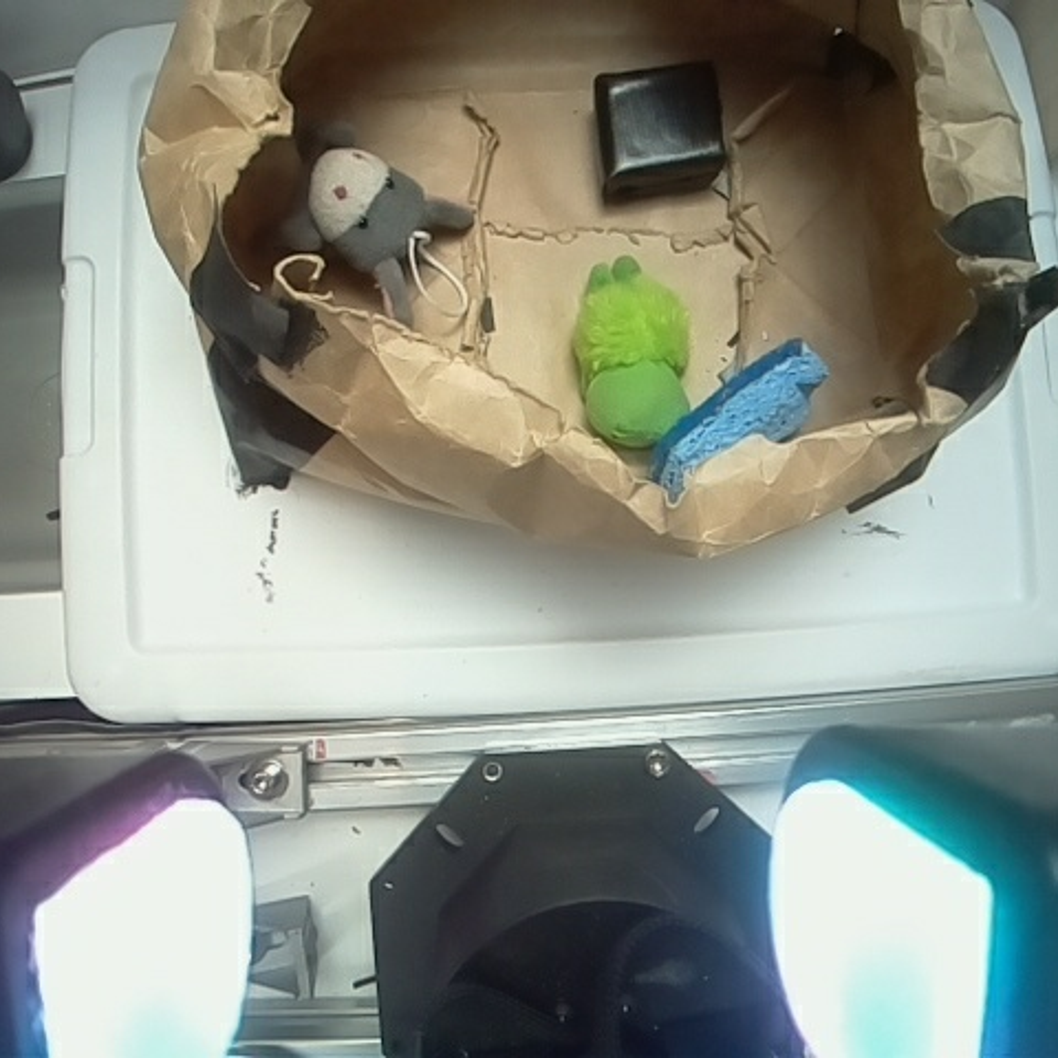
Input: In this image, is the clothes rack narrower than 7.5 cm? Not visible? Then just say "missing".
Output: missing
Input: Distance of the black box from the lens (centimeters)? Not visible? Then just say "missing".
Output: 26.9 cm
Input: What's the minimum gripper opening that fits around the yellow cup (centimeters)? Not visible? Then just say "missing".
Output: missing
